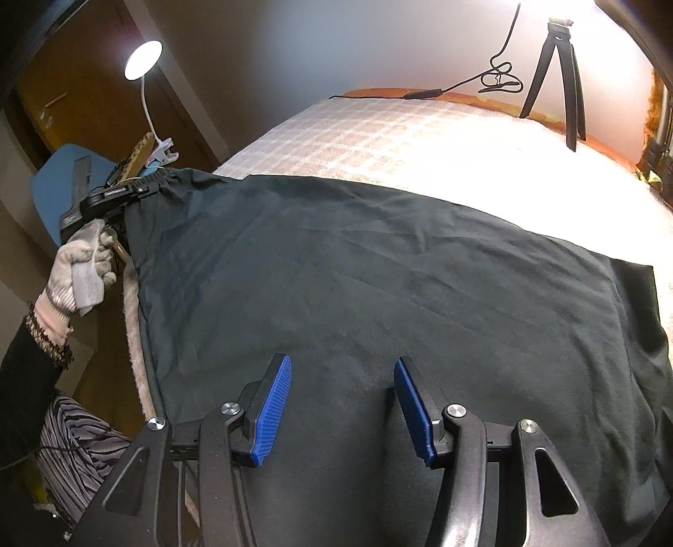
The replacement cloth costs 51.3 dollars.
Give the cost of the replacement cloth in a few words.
51.3 dollars
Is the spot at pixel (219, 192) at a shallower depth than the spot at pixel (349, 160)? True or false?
false
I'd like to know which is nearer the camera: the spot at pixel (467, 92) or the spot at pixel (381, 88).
the spot at pixel (467, 92)
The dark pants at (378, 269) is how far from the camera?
17.4 centimetres
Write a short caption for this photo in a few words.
Dark cloth spread over a bed
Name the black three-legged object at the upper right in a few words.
A small tripod
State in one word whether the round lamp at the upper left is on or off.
On
